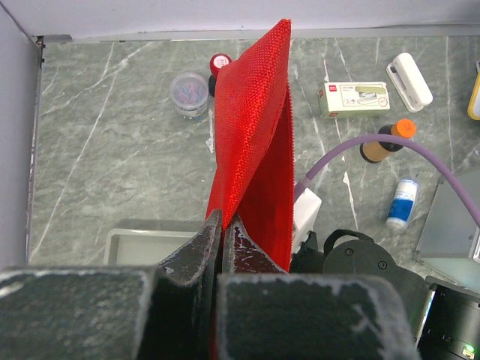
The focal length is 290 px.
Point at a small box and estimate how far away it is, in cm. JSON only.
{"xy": [340, 99], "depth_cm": 49.7}
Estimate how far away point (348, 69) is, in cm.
55.5
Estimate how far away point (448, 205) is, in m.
0.456
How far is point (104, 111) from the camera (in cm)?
49.1
